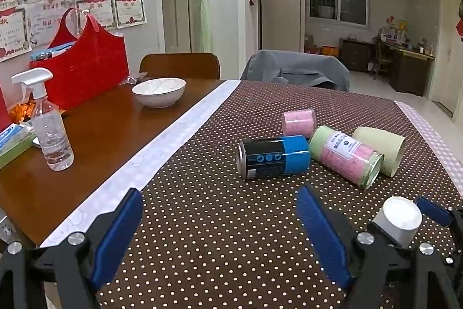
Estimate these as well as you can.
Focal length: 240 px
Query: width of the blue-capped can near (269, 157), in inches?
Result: That'd be about 2.4in.
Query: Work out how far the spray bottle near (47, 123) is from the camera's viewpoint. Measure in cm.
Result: Its depth is about 38.2cm.
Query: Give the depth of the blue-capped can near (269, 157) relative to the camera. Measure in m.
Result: Maybe 0.357m.
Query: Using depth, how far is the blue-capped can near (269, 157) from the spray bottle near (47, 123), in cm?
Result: Straight line: 42.4cm.
